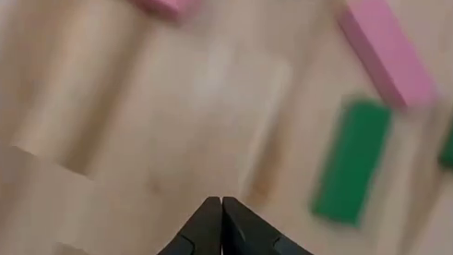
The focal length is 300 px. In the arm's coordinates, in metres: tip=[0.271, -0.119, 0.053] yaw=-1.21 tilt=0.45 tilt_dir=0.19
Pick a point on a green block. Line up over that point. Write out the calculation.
Green block: pixel (358, 144)
Spot straight below the gripper: (203, 203)
Offset right in the image ≈ 0.093 m
Offset up in the image ≈ 0.035 m
Image right, in the arm's axes = (cos(yaw), sin(yaw)) = (cos(-1.21), sin(-1.21)) = (0.353, -0.936)
Image up, in the arm's axes = (-sin(yaw), cos(yaw)) = (0.936, 0.353)
Move = offset right * image right + offset up * image up = 0.093 * (0.353, -0.936) + 0.035 * (0.936, 0.353) = (0.066, -0.075) m
New position = tip + move = (0.271, -0.119) + (0.066, -0.075) = (0.337, -0.194) m
Length of the move = sqrt(0.066^2 + (-0.075)^2) = 0.100 m
Lined up to begin with (within 0.02 m)? 0.100 >= 0.02, so no
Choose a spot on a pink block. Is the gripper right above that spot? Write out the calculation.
Pink block: pixel (369, 22)
Spot straight below the gripper: (203, 203)
Offset right in the image ≈ 0.097 m
Offset up in the image ≈ 0.108 m
Image right, in the arm's axes = (cos(yaw), sin(yaw)) = (cos(-1.21), sin(-1.21)) = (0.353, -0.936)
Image up, in the arm's axes = (-sin(yaw), cos(yaw)) = (0.936, 0.353)
Move = offset right * image right + offset up * image up = 0.097 * (0.353, -0.936) + 0.108 * (0.936, 0.353) = (0.135, -0.053) m
New position = tip + move = (0.271, -0.119) + (0.135, -0.053) = (0.406, -0.172) m
Length of the move = sqrt(0.135^2 + (-0.053)^2) = 0.145 m
Lined up (within 0.02 m)? 0.145 >= 0.02, so no
